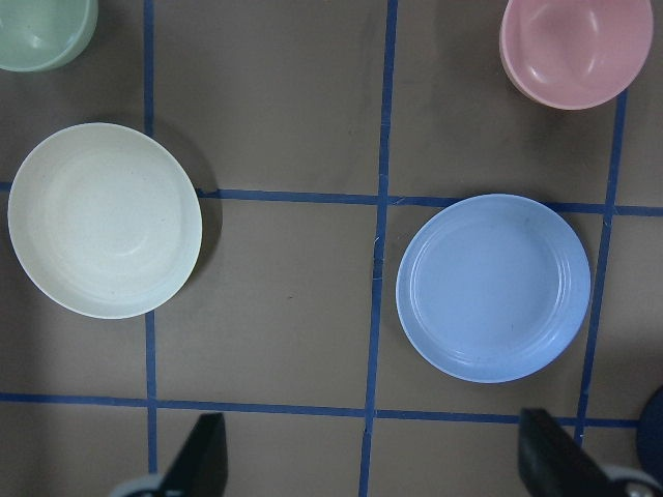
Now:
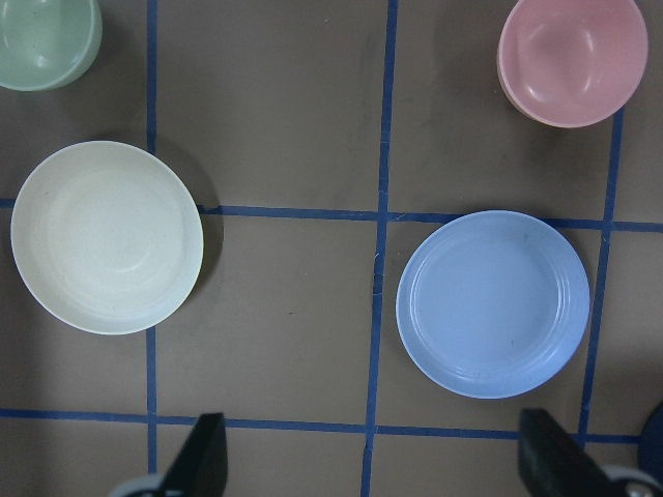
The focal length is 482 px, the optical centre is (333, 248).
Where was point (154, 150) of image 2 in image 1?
[152, 133]
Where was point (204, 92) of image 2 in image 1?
[202, 74]
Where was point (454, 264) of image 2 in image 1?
[454, 248]
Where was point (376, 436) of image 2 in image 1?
[375, 420]
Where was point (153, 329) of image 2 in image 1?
[152, 313]
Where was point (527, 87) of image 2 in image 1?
[530, 68]
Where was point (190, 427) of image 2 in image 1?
[189, 411]
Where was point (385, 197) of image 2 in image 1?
[386, 180]
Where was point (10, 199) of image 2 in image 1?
[7, 182]
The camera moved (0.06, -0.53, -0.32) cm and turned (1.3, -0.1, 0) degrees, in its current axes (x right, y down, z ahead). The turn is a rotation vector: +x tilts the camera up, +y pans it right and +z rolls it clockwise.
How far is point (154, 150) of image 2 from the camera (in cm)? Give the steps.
Same point in image 1: (152, 133)
Lens distortion: small
Without the rotation = (152, 133) rotated by (-1.3, 0.1, 0) degrees = (154, 145)
Disparity in y = 145 - 150 = -5 px, too small to triangulate
Estimated depth ~ 50.8 cm
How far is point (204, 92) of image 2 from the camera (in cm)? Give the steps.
Same point in image 1: (202, 74)
Lens distortion: small
Without the rotation = (202, 74) rotated by (-1.3, 0.1, 0) degrees = (204, 86)
Disparity in y = 86 - 92 = -6 px, too small to triangulate
Estimated depth ~ 50.0 cm
